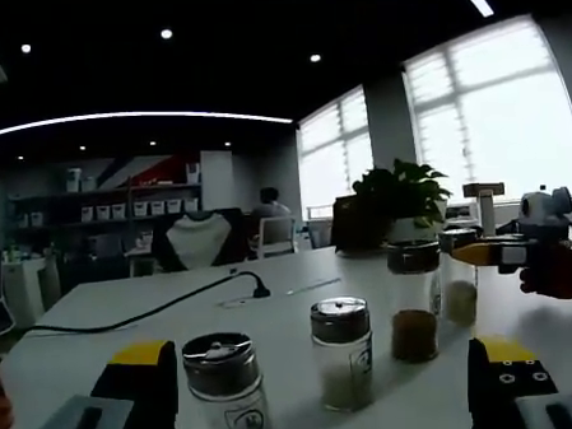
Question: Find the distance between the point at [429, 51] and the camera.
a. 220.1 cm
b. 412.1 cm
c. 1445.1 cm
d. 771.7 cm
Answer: a

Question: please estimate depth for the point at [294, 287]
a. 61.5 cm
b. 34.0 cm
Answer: a

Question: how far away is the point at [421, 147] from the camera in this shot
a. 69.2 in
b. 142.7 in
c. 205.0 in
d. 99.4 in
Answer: d

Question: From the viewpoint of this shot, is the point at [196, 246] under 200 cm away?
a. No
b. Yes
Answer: b

